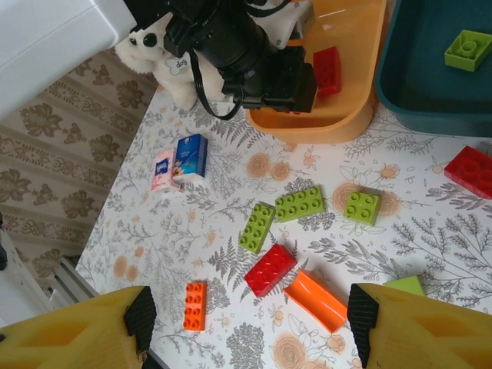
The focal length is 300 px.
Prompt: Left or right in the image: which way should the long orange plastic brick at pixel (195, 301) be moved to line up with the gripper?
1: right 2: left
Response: 1

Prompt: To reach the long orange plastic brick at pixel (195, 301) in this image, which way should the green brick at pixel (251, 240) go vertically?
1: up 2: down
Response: 2

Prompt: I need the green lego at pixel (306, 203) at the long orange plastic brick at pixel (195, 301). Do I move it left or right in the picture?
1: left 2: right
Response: 1

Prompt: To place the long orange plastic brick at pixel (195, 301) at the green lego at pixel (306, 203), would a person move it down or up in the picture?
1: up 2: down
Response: 1

